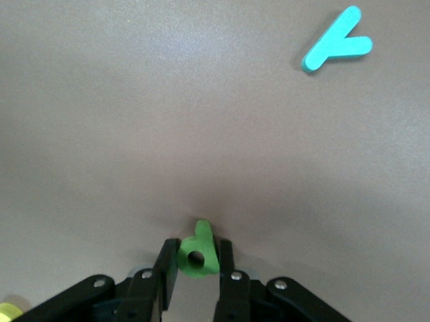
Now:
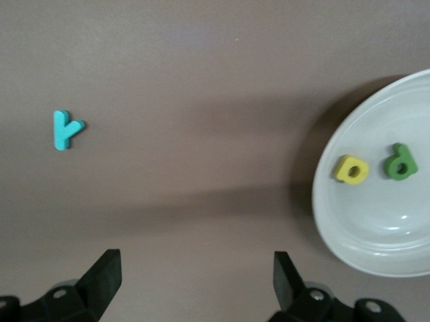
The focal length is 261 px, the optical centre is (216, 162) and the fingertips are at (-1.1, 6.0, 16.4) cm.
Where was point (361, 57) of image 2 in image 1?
out of view
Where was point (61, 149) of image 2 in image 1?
[311, 69]
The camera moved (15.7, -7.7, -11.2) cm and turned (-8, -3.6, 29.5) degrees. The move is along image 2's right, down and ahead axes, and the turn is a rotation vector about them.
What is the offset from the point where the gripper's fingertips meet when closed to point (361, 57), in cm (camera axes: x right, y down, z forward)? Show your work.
Same point in image 1: out of view, so can't triangulate
Depth by eye ≈ 21.4 cm
Right of the camera ≈ 12.1 cm
Down from the camera ≈ -8.7 cm
Offset = (right, down, depth) - fingertips = (12.1, -8.7, 21.4) - (-1.1, 6.0, 16.4) = (13.2, -14.7, 5.0) cm
Between the fingers? no
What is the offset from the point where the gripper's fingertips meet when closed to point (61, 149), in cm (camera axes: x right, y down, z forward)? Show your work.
Same point in image 1: (311, 69)
Lens distortion: small
Without the rotation = (311, 69) rotated by (8, 3.6, -29.5) degrees = (263, -19)
Shift in x = 263 - 61 = 202 px
Pixels from centre = 263 - 216 = 47 px
Depth = (focal length · move right - pixels from centre · move ahead) / shift = (261 · 15.7 - 47 · (-11.2)) / 202 = (4097.7 - (-526.4)) / 202 = 4624.1 / 202 = 22.9 cm
Right of the camera ≈ -13.8 cm
Down from the camera ≈ -1.1 cm
Offset = (right, down, depth) - fingertips = (-13.8, -1.1, 22.9) - (-1.1, 6.0, 16.4) = (-12.7, -7.1, 6.5) cm
Between the fingers? no
